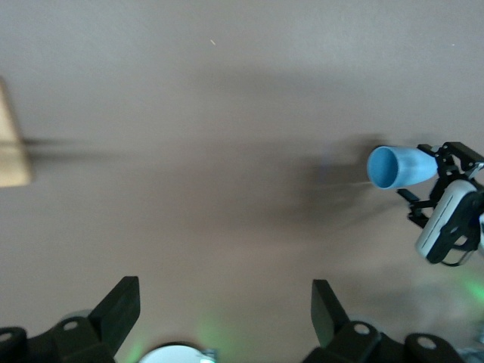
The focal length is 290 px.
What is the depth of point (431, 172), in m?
0.544
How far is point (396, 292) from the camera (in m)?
0.754
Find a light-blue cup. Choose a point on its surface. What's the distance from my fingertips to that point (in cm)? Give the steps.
Where the fingertips would meet: pixel (225, 295), depth ~ 16.4 cm
Light-blue cup: pixel (394, 166), depth ~ 53.7 cm
Forward = object depth - fingertip depth = 53.7 - 16.4 = 37.3 cm
Right of the fingertips ~ 28.7 cm
Down from the fingertips ~ -9.5 cm
Distance = sqrt(forward**2 + right**2 + down**2) = sqrt(37.3**2 + 28.7**2 + (-9.5)**2) = 48.0 cm
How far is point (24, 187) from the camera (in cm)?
44.7
